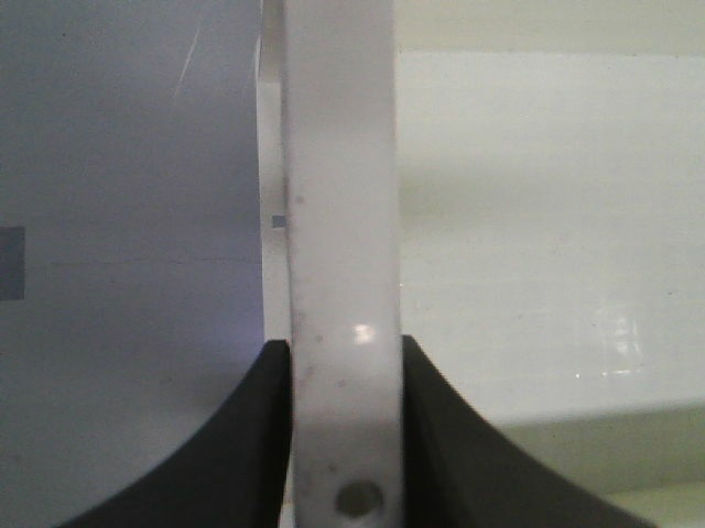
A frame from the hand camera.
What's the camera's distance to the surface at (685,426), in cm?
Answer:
32.5 centimeters.
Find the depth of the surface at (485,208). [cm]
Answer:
31.7 centimeters.
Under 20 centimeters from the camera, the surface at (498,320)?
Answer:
No.
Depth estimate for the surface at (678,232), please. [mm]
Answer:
335 millimeters.
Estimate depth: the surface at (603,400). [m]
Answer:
0.319 meters.
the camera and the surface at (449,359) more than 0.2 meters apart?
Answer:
Yes.
